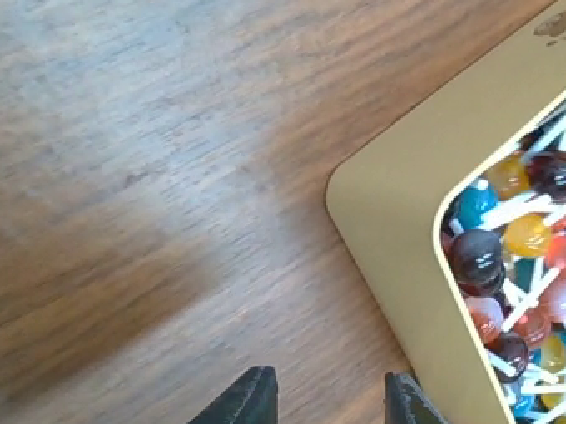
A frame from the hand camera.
1. Is the distance from the camera to point [372, 411] smaller than the distance from the camera to point [275, 137]?
No
2. Is the distance from the camera to point [17, 183] smaller than the distance from the camera to point [297, 152]?
Yes
3. Find the depth of point [243, 193]. Use centimeters.
18.4
